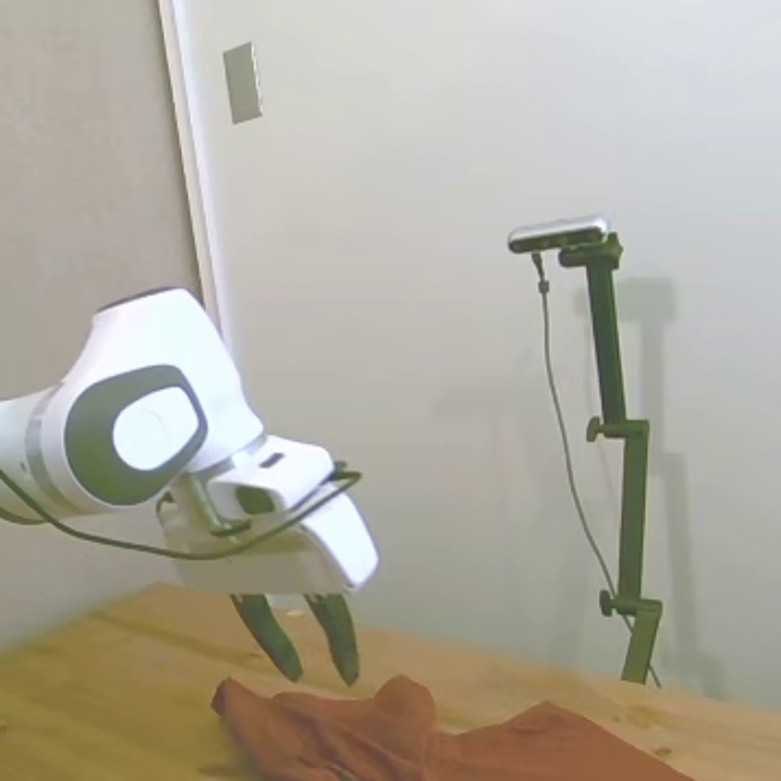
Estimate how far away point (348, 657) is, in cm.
72.7
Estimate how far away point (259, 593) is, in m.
0.745
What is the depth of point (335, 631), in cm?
71.1
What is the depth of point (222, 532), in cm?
69.1
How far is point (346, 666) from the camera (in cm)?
72.6
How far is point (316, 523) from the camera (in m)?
0.632
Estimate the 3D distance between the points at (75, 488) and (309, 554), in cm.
18.3
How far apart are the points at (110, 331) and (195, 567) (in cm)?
23.7
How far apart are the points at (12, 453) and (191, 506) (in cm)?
13.9
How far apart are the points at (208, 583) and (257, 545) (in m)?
0.090
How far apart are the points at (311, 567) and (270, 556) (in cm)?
4.1
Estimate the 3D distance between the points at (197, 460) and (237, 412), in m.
0.047
